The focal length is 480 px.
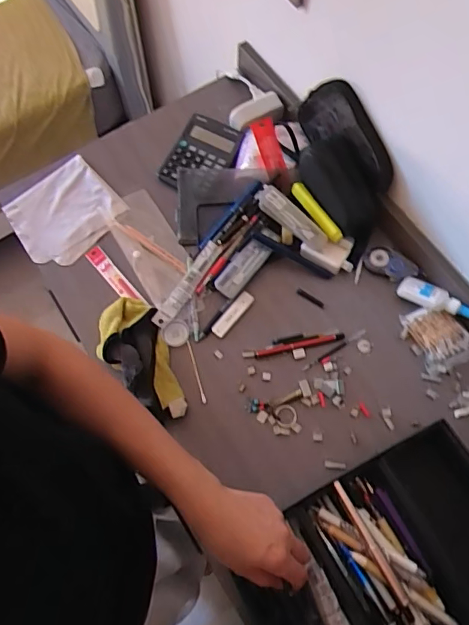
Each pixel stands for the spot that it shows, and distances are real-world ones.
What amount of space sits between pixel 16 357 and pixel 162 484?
0.177 m

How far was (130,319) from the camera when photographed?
0.698 m

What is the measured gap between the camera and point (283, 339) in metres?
0.701

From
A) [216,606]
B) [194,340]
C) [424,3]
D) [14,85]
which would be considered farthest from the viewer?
[14,85]

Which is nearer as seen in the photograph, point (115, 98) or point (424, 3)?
point (424, 3)

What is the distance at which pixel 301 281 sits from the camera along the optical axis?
2.412 ft

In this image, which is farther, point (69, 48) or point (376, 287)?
point (69, 48)

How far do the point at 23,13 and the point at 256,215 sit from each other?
1188 millimetres

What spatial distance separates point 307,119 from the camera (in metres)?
0.746

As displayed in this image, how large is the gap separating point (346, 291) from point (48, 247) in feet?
1.556

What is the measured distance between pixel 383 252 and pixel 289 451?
0.329 metres

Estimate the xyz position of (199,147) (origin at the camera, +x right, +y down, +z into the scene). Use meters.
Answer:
(-0.059, -0.276, 0.803)

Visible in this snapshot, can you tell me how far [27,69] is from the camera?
1.331 meters

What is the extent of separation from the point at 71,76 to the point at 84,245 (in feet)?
2.569

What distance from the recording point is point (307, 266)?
74.4 centimetres

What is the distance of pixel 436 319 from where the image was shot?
2.253 feet

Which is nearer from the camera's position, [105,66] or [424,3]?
[424,3]

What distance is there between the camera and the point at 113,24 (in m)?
1.237

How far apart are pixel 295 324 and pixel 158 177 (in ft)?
1.114

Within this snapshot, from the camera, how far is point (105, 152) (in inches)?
33.08

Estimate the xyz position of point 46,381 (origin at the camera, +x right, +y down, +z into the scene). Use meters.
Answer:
(-0.163, 0.060, 0.416)

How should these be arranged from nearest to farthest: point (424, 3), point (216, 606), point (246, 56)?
point (424, 3) < point (246, 56) < point (216, 606)

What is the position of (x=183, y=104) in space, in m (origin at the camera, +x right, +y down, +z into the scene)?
(-0.095, -0.387, 0.890)
